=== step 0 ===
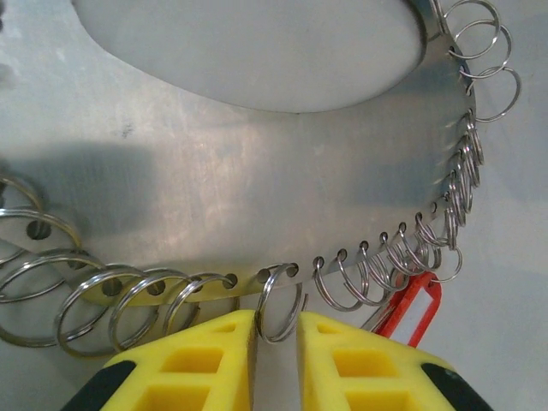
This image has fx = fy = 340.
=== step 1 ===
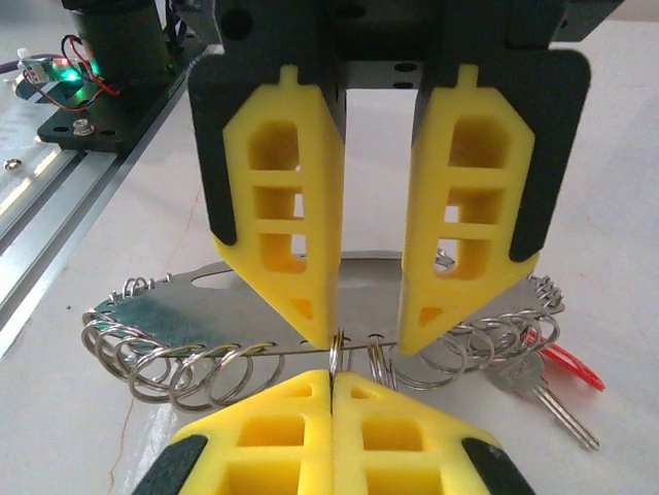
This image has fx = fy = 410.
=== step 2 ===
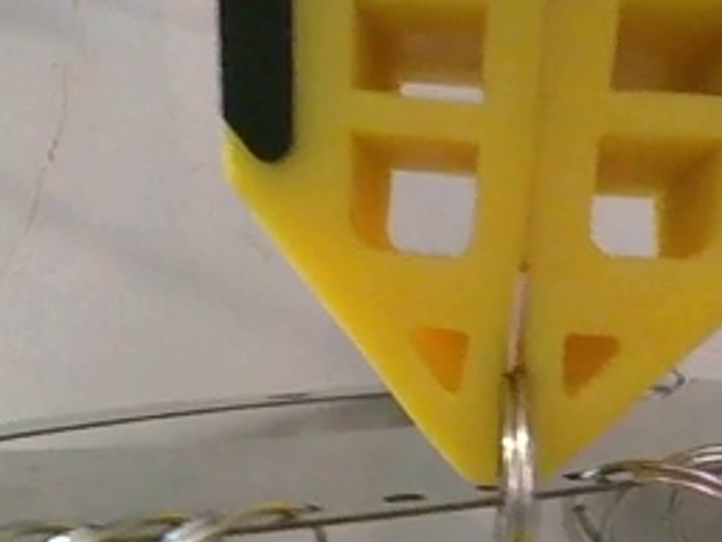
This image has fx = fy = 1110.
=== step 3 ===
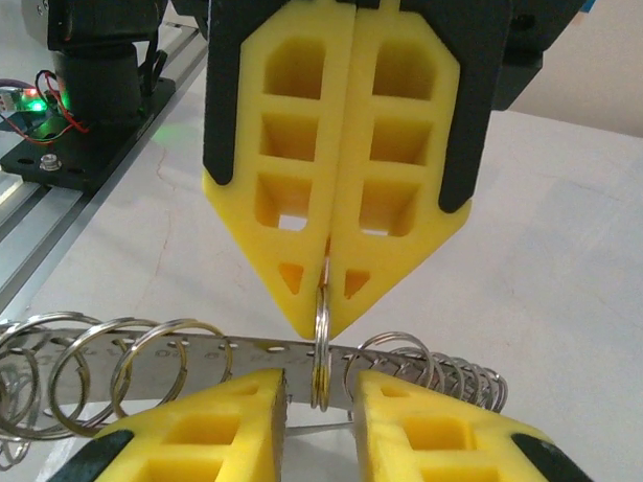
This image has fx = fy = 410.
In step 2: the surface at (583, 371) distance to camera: 4 inches
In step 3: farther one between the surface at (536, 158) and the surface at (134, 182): the surface at (536, 158)
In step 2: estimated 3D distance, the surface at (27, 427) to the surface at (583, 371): 6 inches
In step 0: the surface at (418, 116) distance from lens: 5 inches
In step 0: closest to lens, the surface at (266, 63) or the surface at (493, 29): the surface at (266, 63)
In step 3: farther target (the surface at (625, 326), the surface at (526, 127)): the surface at (526, 127)
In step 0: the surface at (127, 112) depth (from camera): 3 inches
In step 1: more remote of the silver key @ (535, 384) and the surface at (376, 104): the surface at (376, 104)
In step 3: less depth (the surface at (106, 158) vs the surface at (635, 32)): the surface at (106, 158)
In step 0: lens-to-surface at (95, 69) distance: 3 inches
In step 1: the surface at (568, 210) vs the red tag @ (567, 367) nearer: the red tag @ (567, 367)
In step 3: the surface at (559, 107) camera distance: 26 inches
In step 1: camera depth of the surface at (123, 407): 7 inches
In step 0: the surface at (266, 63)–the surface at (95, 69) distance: 2 inches
